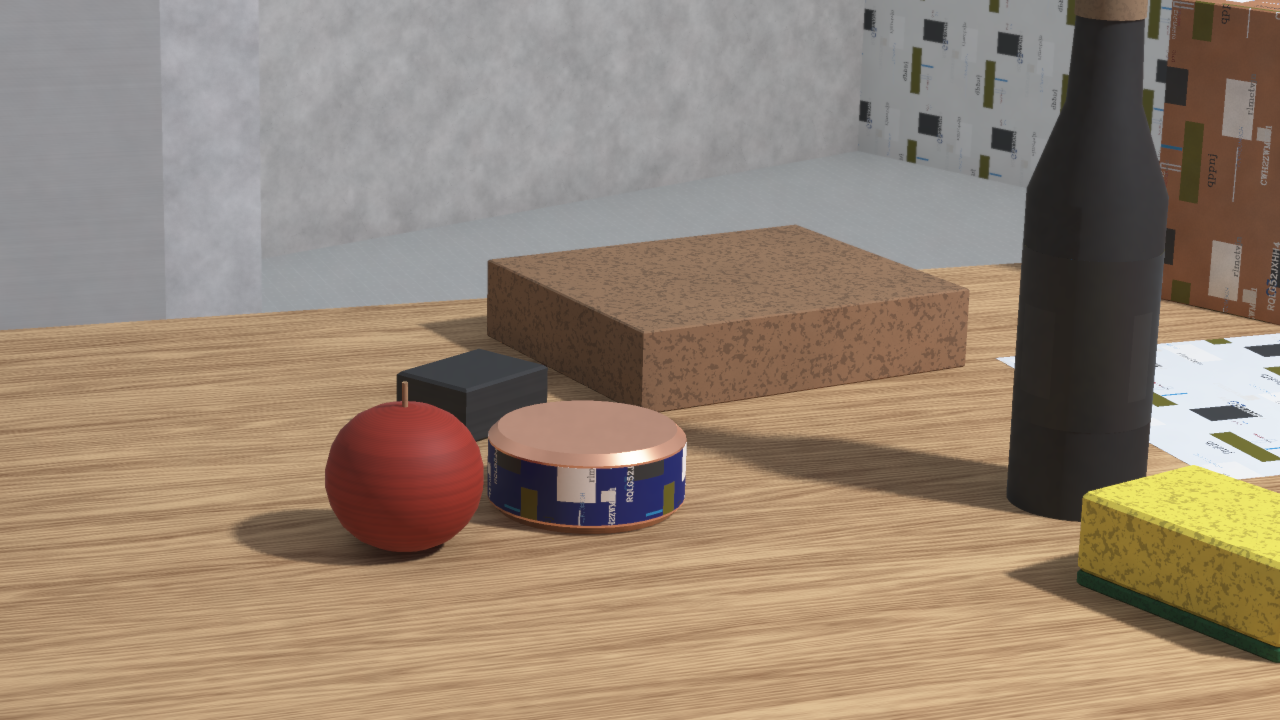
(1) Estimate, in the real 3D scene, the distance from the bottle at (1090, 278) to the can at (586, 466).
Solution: 0.23 meters
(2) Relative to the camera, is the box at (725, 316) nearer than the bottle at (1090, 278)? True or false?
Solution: false
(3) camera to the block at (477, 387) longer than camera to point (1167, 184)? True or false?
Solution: false
